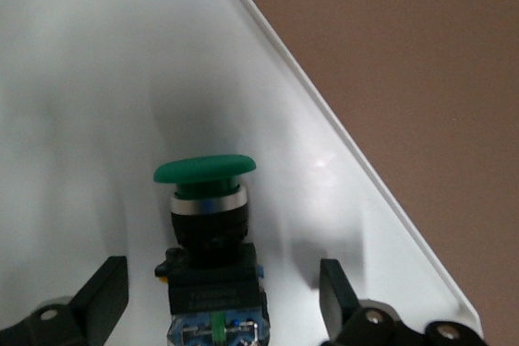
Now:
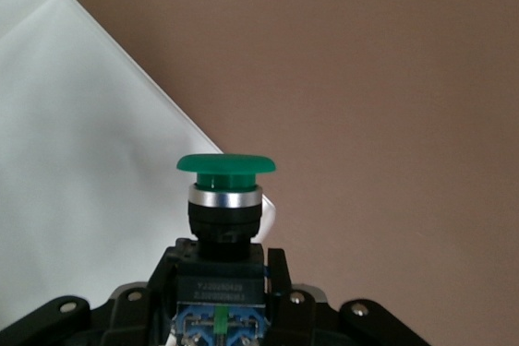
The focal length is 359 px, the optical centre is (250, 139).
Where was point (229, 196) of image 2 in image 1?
moved
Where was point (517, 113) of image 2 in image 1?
out of view
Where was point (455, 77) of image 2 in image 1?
out of view
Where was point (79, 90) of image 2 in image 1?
[149, 50]
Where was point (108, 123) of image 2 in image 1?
[191, 116]
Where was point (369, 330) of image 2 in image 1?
on the gripper
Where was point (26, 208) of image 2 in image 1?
[33, 245]
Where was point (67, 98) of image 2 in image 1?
[126, 61]
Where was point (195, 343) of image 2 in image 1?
moved
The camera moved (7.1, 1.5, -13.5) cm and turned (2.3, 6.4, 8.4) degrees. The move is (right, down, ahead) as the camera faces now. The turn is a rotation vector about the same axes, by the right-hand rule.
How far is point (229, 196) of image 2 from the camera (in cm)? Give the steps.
In image 1: it moved, so can't triangulate
Estimated depth ≈ 13.1 cm
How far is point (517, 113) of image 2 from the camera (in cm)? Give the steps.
In image 1: out of view, so can't triangulate
Estimated depth ≈ 40.7 cm
